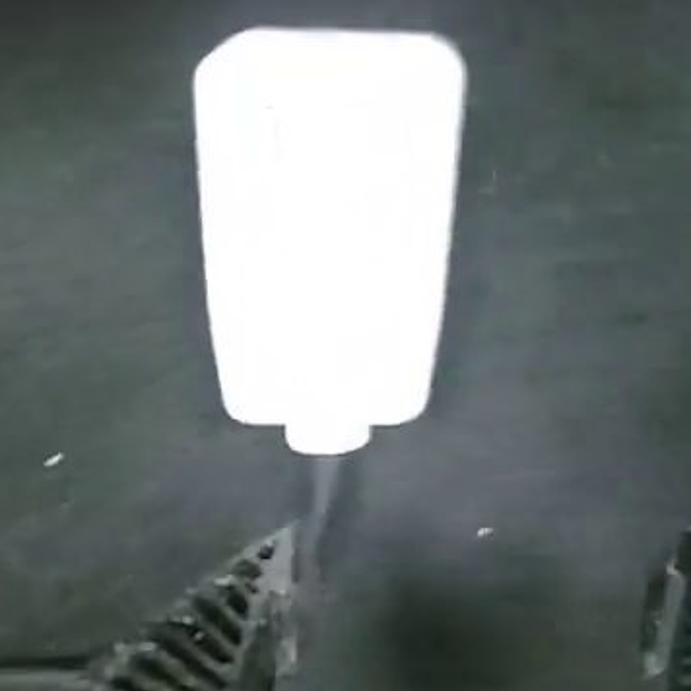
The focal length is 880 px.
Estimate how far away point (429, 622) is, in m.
0.16
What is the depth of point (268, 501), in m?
0.15
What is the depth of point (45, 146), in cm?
12.6
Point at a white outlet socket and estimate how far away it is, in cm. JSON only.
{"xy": [329, 228], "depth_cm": 11.4}
